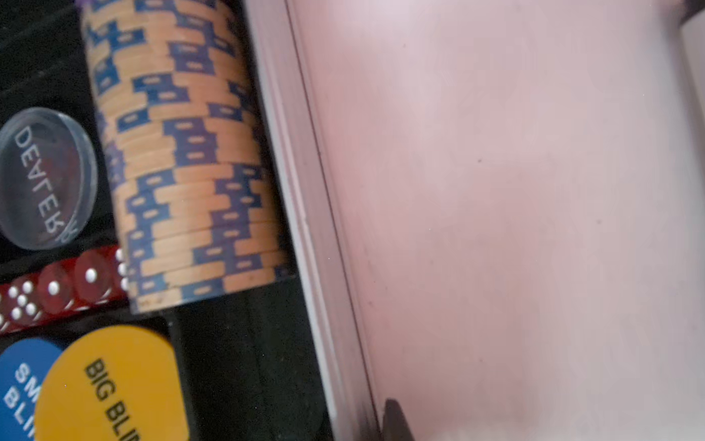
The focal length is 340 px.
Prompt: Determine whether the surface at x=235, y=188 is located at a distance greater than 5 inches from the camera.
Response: no

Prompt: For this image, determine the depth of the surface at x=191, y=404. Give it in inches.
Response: roughly 4.3 inches

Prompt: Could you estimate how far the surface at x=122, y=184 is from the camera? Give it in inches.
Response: roughly 3.5 inches

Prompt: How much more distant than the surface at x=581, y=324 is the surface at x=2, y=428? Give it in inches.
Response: roughly 1.2 inches

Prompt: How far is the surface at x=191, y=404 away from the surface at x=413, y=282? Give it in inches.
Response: roughly 3.1 inches

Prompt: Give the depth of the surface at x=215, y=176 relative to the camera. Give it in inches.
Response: roughly 3.6 inches

